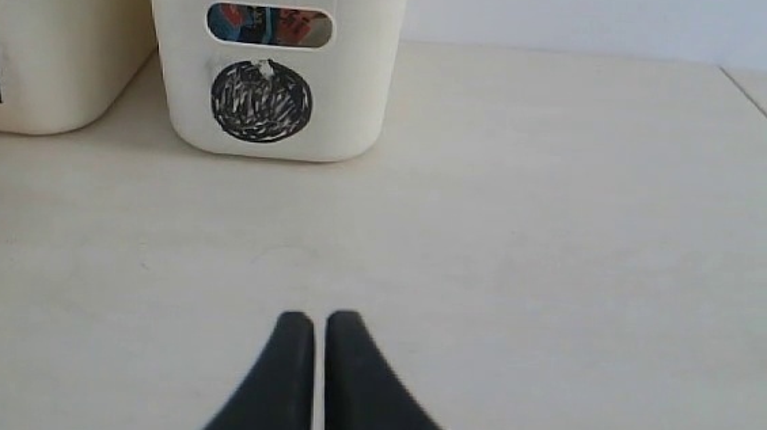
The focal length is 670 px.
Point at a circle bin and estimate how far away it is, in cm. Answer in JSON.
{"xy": [334, 84], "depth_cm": 43.1}
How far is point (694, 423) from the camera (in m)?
0.319
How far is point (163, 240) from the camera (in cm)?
40.3
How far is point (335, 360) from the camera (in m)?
0.097
